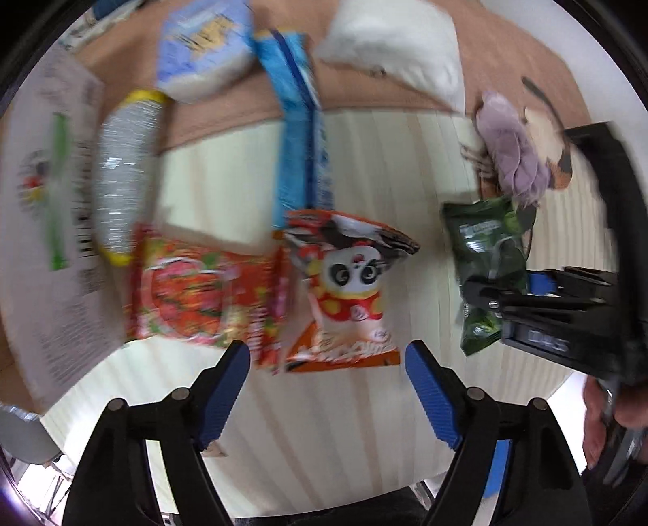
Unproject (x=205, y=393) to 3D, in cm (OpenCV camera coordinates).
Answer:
(-3.9, 3.9, 6.6)

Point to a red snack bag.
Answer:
(194, 291)

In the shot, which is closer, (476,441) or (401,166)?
(476,441)

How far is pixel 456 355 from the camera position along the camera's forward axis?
0.209 meters

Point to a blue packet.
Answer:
(301, 134)

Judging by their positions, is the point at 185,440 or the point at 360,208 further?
the point at 360,208

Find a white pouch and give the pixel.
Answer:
[397,68]

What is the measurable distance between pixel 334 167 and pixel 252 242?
0.257 ft

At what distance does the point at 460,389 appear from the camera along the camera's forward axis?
0.069 m

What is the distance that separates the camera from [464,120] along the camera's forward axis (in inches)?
6.66

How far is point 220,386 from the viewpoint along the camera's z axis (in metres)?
0.072

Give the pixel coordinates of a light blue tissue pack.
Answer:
[204,53]

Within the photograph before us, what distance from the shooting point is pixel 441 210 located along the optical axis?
0.177 m

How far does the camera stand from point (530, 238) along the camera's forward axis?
203 millimetres

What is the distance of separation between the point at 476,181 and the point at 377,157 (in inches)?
3.81

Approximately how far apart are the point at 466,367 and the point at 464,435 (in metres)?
0.204

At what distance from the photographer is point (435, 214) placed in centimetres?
17.9

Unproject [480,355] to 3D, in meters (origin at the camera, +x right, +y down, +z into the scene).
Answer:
(0.162, 0.086, 0.214)

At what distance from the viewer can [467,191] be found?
18.0 cm

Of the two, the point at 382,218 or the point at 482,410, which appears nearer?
the point at 482,410

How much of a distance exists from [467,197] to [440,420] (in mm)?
183

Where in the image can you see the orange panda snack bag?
(344, 283)
